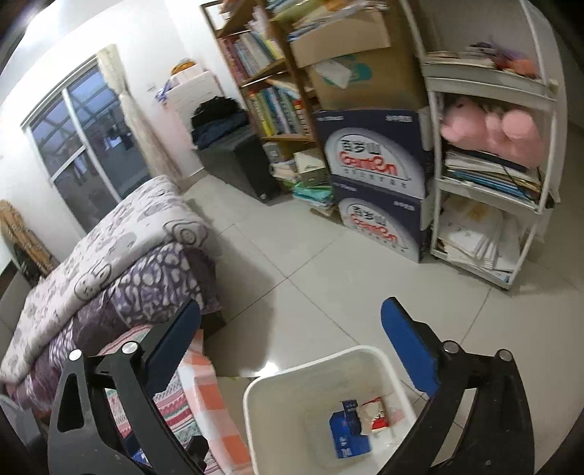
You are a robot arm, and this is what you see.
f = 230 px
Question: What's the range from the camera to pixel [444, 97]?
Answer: 35.1 centimetres

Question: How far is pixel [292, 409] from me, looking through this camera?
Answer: 35.5 centimetres

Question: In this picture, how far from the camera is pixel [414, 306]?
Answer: 55.8 centimetres

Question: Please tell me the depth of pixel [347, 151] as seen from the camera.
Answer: 63.4 centimetres

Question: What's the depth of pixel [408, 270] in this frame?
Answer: 65.2 centimetres

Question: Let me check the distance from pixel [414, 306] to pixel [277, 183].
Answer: 97.9 centimetres

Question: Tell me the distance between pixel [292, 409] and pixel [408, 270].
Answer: 53.3 centimetres

